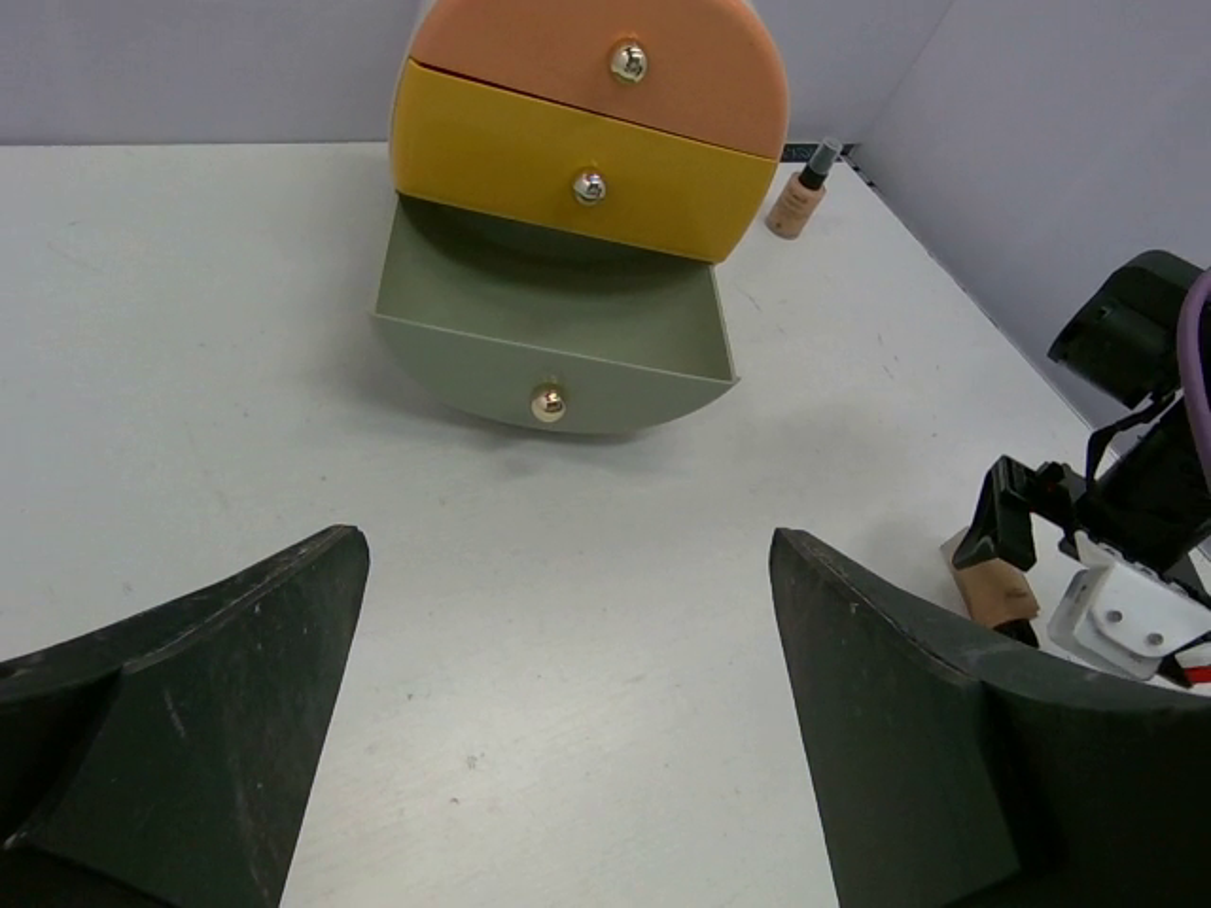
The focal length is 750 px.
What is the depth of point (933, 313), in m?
0.731
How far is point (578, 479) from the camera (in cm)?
48.5
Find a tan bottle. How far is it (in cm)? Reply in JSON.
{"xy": [805, 190], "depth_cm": 69.2}
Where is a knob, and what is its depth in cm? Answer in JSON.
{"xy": [591, 184], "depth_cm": 43.6}
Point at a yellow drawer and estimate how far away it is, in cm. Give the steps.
Location: (477, 146)
Edge pixels: (391, 123), (751, 222)
Apparent size = √((751 - 391)² + (222 - 123)²) = 373 px
Actual size ≈ 22.6 cm
Depth = focal length · actual size / apparent size = 750 · 22.6 / 373 = 45.4 cm
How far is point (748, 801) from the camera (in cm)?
39.6
